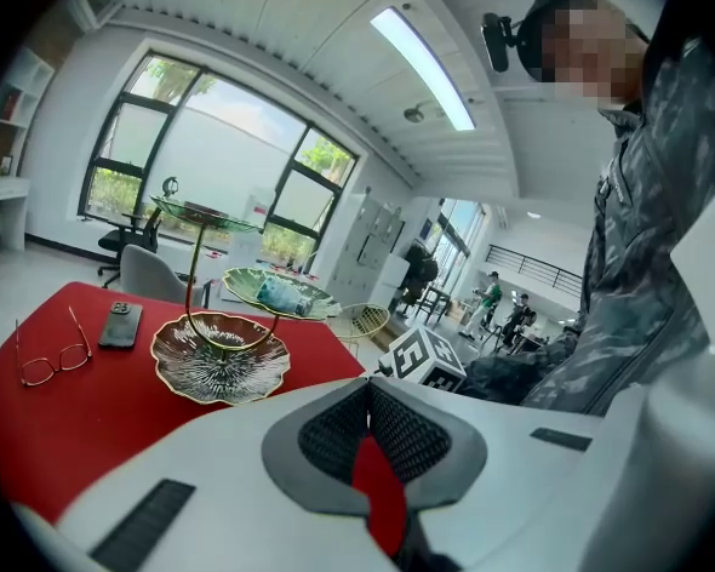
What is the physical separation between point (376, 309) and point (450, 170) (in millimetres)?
2676

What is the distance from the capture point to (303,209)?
2.740 metres

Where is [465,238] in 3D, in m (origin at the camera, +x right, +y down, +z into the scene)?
(3.370, -1.510, 5.092)

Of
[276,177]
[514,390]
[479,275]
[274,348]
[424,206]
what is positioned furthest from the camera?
[479,275]

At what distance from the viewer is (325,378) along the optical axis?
406 mm

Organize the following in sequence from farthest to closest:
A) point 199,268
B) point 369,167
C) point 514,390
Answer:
point 369,167, point 199,268, point 514,390

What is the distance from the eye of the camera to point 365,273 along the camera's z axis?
2.905m

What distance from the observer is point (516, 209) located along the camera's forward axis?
2.005 meters

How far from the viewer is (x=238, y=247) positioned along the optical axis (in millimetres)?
1819

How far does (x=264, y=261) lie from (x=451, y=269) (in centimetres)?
495.5

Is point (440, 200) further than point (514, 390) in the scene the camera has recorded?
Yes

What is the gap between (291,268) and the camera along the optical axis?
2832mm

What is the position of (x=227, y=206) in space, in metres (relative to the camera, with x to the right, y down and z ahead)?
(-1.806, -1.092, 2.146)

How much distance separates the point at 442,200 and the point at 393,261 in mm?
2447

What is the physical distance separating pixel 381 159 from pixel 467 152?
1406 millimetres

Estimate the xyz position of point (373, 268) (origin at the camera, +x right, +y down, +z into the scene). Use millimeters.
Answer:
(264, -286, 2961)

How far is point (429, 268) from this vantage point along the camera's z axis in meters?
3.427

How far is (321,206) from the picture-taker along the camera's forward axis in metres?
2.885

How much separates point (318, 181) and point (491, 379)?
10.282 ft

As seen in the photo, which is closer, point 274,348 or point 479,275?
point 274,348

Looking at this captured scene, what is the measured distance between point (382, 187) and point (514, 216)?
5469 mm

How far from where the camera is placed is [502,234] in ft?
17.123

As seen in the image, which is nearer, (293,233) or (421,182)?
(293,233)
